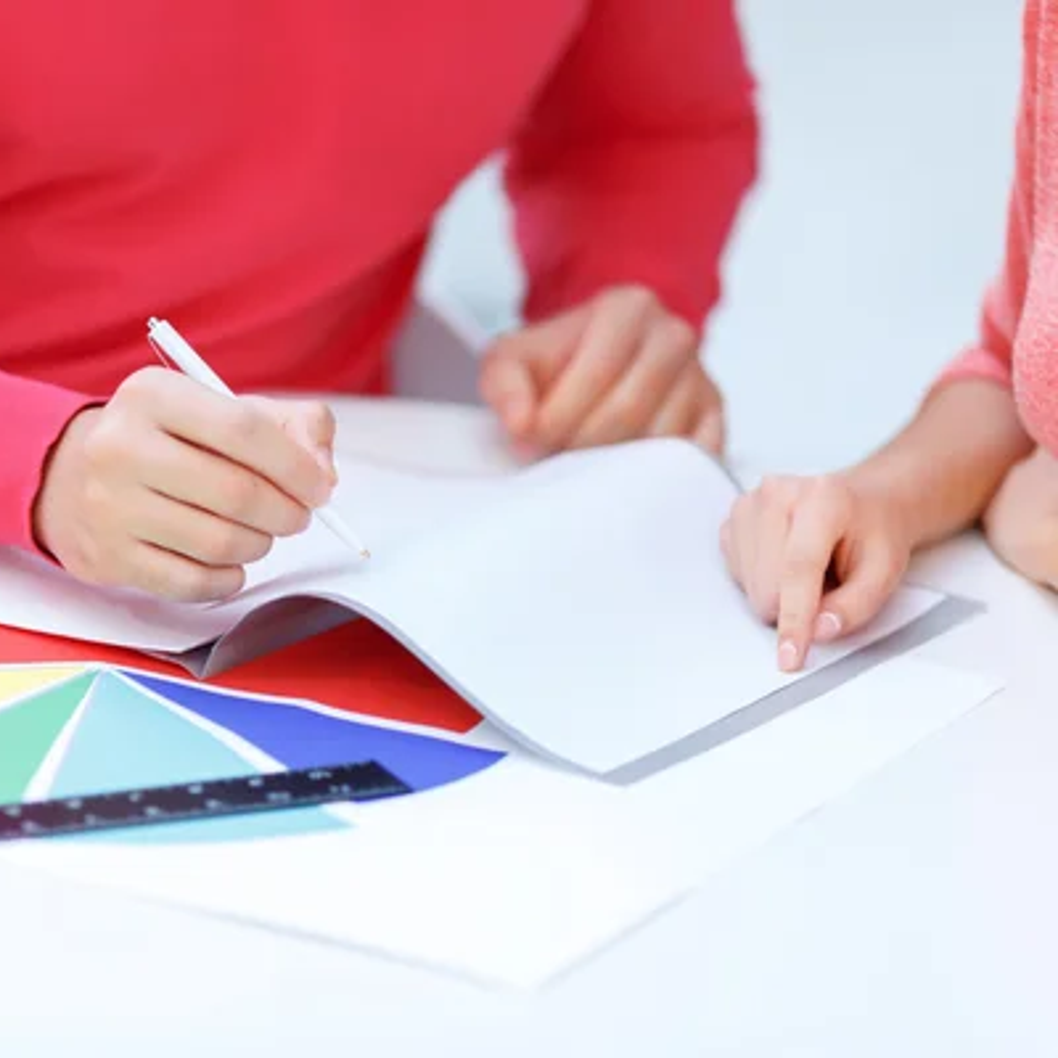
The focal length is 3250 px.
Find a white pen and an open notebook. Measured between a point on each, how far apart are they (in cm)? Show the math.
White pen: at (220, 387), depth ≈ 120.8 cm
Open notebook: at (464, 593), depth ≈ 118.9 cm
Gap in the image plane ≈ 11.7 cm
Depth gap = 120.8 - 118.9 = 1.9 cm
Total distance = sqrt(gap in the image plane^2 + depth gap^2) = sqrt(11.7^2 + 1.9^2) = 11.9 cm
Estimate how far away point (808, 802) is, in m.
1.09
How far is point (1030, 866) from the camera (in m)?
1.06
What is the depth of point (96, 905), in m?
1.00
